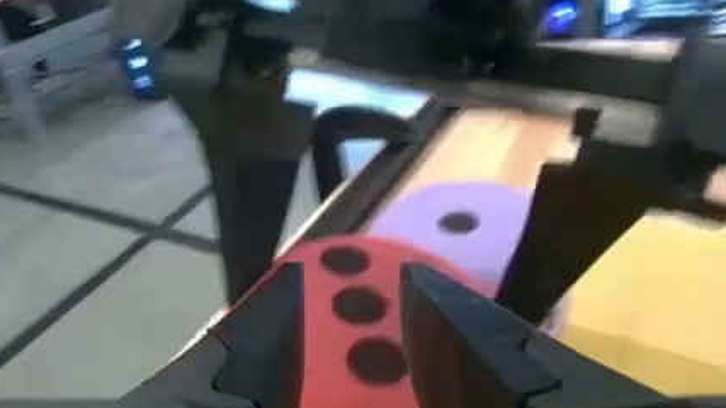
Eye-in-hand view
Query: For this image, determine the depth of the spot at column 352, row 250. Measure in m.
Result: 0.186m
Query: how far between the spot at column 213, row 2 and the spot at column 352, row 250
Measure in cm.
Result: 8.9cm
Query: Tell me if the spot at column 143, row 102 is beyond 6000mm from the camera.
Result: No
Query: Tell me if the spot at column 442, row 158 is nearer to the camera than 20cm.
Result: No
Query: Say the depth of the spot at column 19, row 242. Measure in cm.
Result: 217.3cm
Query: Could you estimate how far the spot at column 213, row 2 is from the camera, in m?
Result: 0.144m
